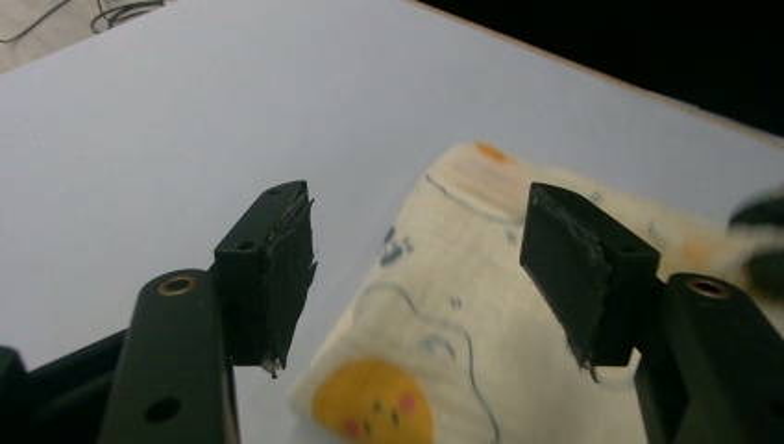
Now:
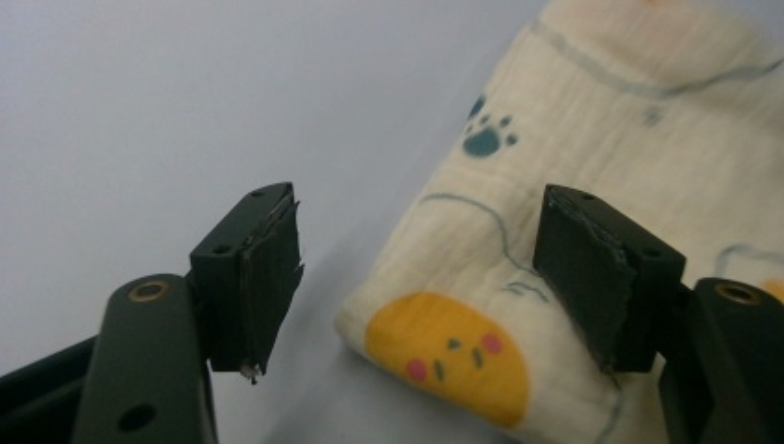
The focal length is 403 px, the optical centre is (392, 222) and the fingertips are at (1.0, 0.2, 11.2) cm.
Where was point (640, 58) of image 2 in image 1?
[496, 199]
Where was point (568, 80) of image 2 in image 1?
[450, 211]
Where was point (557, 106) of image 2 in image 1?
[443, 227]
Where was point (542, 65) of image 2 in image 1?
[432, 202]
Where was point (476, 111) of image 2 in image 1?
[388, 239]
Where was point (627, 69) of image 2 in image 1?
[489, 206]
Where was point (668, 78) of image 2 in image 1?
[516, 212]
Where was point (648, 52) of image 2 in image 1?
[500, 196]
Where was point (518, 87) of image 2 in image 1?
[416, 217]
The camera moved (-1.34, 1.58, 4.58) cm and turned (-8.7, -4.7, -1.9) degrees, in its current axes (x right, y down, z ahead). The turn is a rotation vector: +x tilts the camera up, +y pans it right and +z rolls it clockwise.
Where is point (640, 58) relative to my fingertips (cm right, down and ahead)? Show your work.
Same point in image 1: (496, 199)
Lens distortion: small
Without the rotation = (496, 199) rotated by (8.7, 4.7, 1.9) degrees = (536, 139)
Parallax in x = 536 - 640 = -104 px
Pixels from centre = 536 - 392 = 144 px
Depth = (focal length × move right - pixels from centre × move ahead) / parallax = (403 × (-1.34) - 144 × 4.58) / (-104) = (-540.02 - 659.52) / (-104) = -1199.54 / (-104) = 11.5 cm
Right of the camera = (x - centre x) × depth / focal length = (640 - 392) × 11.5 / 403 = 7.1 cm
Down from the camera = (y - centre y) × depth / focal length = (58 - 222) × 11.5 / 403 = -4.7 cm
Offset = (right, down, depth) - fingertips = (7.1, -4.7, 11.5) - (1.0, 0.2, 11.2) = (6.1, -4.9, 0.3) cm
Between the fingers? no
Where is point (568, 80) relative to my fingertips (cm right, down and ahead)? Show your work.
Same point in image 1: (450, 211)
Lens distortion: small
Without the rotation = (450, 211) rotated by (8.7, 4.7, 1.9) degrees = (487, 151)
Parallax in x = 487 - 568 = -81 px
Pixels from centre = 487 - 392 = 95 px
Depth = (focal length × move right - pixels from centre × move ahead) / parallax = (403 × (-1.34) - 95 × 4.58) / (-81) = (-540.02 - 435.1) / (-81) = -975.12 / (-81) = 12.0 cm
Right of the camera = (x - centre x) × depth / focal length = (568 - 392) × 12.0 / 403 = 5.2 cm
Down from the camera = (y - centre y) × depth / focal length = (80 - 222) × 12.0 / 403 = -4.2 cm
Offset = (right, down, depth) - fingertips = (5.2, -4.2, 12.0) - (1.0, 0.2, 11.2) = (4.2, -4.4, 0.8) cm
Between the fingers? no
